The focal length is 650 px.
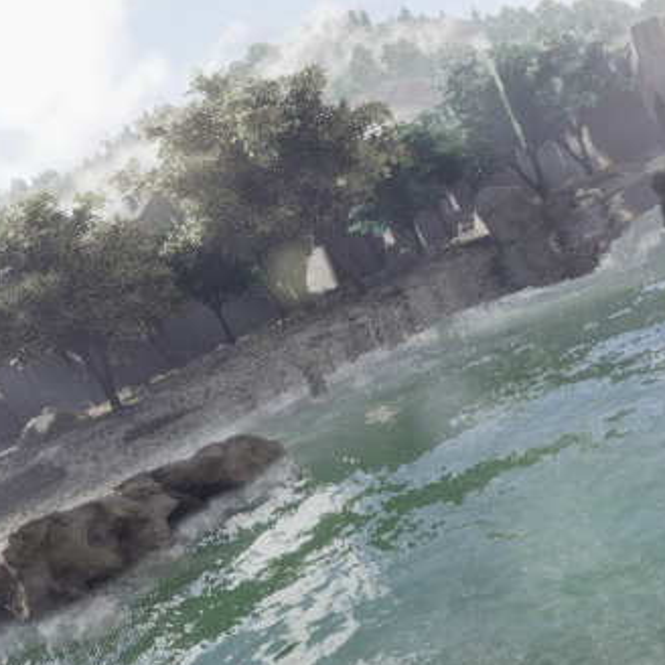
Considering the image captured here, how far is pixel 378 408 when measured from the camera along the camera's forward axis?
1728cm

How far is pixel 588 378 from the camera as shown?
44.4 feet

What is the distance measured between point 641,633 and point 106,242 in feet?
74.6

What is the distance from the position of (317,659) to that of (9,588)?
4.81m

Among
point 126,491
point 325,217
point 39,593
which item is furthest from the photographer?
point 325,217

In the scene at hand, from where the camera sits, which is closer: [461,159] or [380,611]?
[380,611]

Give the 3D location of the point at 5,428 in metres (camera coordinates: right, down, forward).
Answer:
(-16.95, 5.02, 34.66)

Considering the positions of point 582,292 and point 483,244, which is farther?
point 483,244

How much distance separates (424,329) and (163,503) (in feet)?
46.7

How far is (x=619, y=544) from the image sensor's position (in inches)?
295

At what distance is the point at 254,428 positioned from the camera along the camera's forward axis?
1858 centimetres

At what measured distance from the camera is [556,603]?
6.82 metres

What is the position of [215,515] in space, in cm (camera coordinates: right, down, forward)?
(-198, 315, 1123)

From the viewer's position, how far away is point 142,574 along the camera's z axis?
9.82 m

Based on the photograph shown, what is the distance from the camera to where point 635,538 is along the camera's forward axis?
748cm

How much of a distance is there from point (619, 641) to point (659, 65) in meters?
59.9

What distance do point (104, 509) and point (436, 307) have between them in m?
18.1

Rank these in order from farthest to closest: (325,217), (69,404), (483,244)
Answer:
(483,244)
(69,404)
(325,217)

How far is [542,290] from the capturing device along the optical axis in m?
23.9

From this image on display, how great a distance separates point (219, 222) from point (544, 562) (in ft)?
83.1

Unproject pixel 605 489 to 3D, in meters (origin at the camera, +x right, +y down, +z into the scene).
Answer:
(3.80, 2.18, 8.82)

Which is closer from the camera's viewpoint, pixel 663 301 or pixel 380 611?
pixel 380 611

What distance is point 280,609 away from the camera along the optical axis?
9.35 metres
